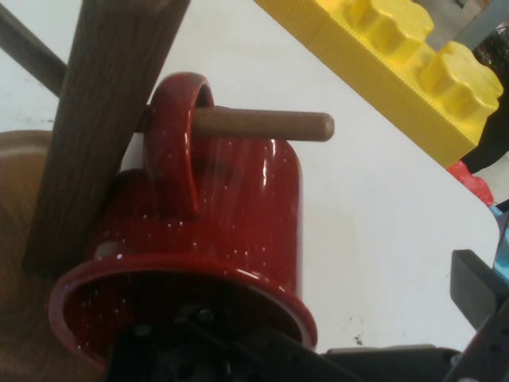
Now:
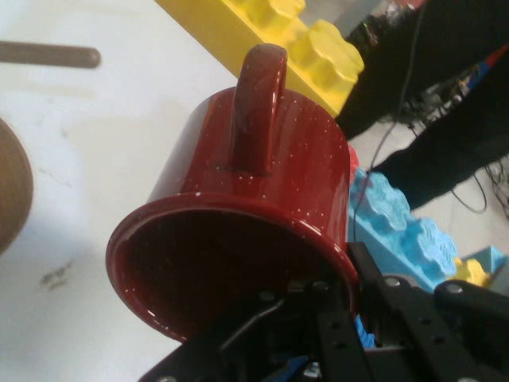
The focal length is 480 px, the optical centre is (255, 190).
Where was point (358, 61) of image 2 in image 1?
[496, 85]
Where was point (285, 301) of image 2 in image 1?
moved
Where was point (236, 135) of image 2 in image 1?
moved
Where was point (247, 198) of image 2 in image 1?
moved
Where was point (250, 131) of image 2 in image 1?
moved
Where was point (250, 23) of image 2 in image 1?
[373, 49]
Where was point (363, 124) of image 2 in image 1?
[495, 154]
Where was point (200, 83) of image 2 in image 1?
[347, 121]
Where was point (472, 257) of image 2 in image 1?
out of view
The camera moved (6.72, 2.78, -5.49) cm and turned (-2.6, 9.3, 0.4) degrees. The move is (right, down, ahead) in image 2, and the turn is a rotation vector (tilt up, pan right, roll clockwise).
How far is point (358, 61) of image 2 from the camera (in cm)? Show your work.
In image 1: (496, 85)
Lens distortion: small
With the camera's turn undone = (496, 85) rotated by (2.6, -9.3, -0.4) degrees = (406, 68)
Shift in x = 406 - 358 = 48 px
Pixels from centre = 406 - 255 = 151 px
Depth = (focal length * move right - pixels from centre * move ahead) / shift = (480 * 6.72 - 151 * (-5.49)) / 48 = (3225.6 - (-828.99)) / 48 = 4054.59 / 48 = 84.5 cm
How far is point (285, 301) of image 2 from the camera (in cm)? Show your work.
In image 1: it moved, so can't triangulate
Estimated depth: about 13.6 cm
